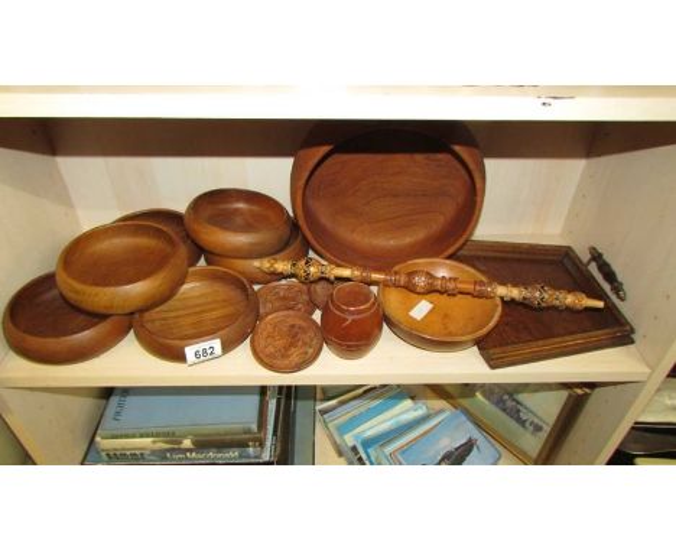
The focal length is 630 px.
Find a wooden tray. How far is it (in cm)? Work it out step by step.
Pixel: (545, 324)
Opposite edges: (460, 250), (627, 344)
Size in the image = √((627 − 460)² + (344 − 250)²) = 192 px
Actual size ≈ 24.0 cm
Distance from the camera = focal length × actual size / size in the image = 630 × 24.0 / 192 = 78.8 cm
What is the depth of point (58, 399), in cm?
85.9
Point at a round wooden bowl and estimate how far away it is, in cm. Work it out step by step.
Pixel: (387, 191)
Opposite edges: (292, 198), (484, 184)
Size in the image = √((484 − 292)² + (198 − 184)²) = 193 px
Actual size ≈ 26.0 cm
Distance from the camera = focal length × actual size / size in the image = 630 × 26.0 / 193 = 84.9 cm
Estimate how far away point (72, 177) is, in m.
0.89
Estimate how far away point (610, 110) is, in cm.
58.2
